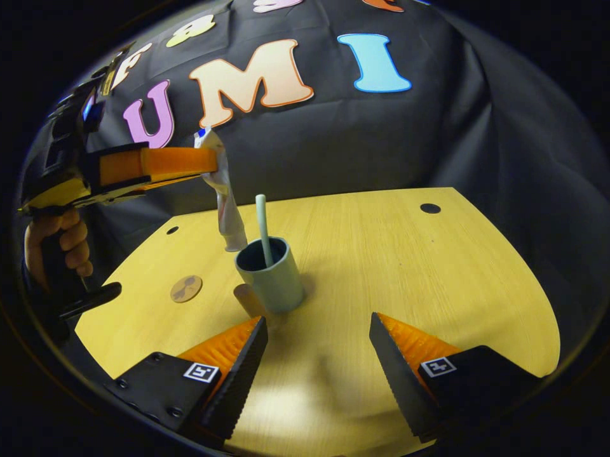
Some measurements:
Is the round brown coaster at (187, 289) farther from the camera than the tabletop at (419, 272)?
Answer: yes
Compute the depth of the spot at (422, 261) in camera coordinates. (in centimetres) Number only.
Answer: 28.9
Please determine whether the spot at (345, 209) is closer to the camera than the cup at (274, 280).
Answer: no
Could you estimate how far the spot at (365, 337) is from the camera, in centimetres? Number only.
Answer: 20.1
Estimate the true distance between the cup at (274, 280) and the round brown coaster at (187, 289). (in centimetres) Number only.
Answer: 24.3
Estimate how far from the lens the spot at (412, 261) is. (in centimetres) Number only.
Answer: 29.4
